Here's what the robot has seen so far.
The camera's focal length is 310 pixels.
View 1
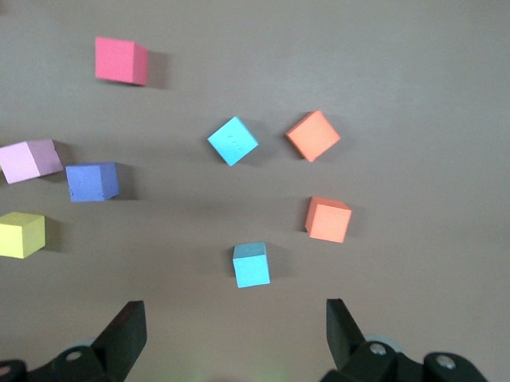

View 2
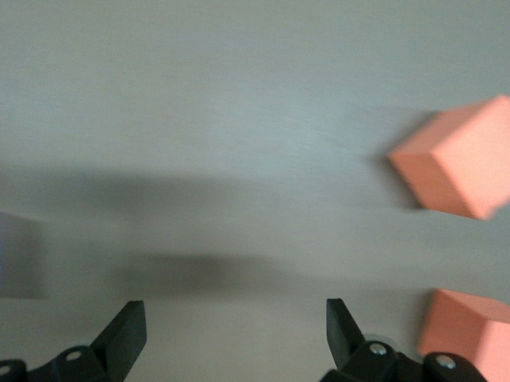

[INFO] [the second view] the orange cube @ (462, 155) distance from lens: 203 millimetres
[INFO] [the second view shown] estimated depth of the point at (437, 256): 272 millimetres
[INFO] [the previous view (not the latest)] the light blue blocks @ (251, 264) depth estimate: 551 millimetres
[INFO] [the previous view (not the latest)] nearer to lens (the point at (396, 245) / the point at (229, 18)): the point at (229, 18)
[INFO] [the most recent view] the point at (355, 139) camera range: 256 millimetres
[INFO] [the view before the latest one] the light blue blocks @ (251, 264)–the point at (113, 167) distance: 309 millimetres
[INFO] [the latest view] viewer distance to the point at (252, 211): 255 millimetres
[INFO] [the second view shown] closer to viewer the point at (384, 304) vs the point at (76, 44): the point at (76, 44)
